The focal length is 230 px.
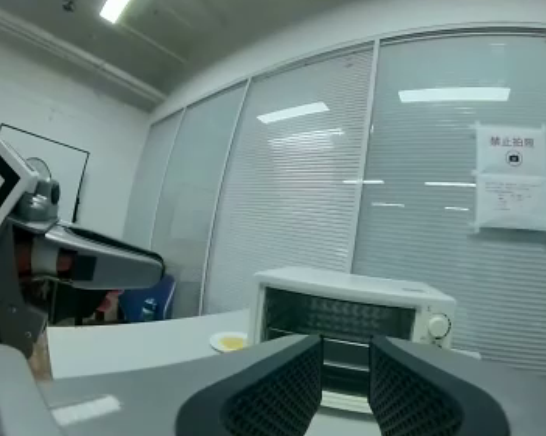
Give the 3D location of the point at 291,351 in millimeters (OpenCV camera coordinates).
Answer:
(5, 56, 91)

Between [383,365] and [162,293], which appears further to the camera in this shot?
[162,293]

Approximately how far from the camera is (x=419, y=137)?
2.882 feet

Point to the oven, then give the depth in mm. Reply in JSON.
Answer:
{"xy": [352, 296], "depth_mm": 408}

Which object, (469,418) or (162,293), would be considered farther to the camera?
(162,293)

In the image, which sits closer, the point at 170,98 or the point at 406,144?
the point at 406,144

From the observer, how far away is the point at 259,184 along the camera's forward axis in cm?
148.6

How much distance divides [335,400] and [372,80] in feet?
4.53

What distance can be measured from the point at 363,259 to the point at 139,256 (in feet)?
3.06

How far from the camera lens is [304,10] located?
1.66 m

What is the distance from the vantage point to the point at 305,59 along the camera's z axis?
1468 millimetres

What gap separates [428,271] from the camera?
77.1 cm

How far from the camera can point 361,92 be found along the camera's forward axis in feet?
3.69

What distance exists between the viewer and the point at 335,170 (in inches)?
44.85

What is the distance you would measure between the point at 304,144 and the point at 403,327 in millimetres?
1116

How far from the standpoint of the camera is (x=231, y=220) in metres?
1.60

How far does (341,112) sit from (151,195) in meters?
2.26

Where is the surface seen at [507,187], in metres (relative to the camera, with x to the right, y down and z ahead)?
(0.874, -0.128, 0.595)
